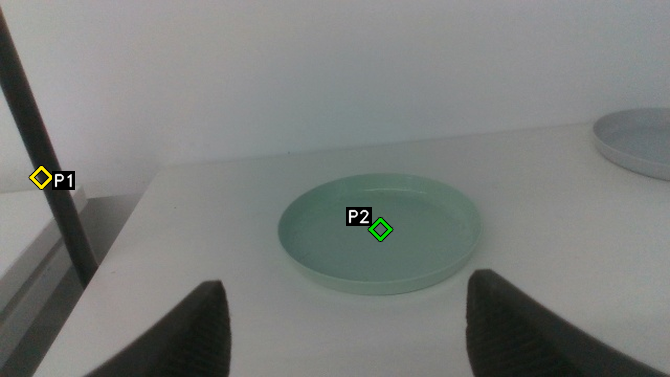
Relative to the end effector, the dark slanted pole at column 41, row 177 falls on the left.
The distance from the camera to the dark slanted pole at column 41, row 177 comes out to forty-one centimetres.
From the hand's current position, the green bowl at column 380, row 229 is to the right.
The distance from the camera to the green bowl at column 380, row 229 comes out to forty-seven centimetres.
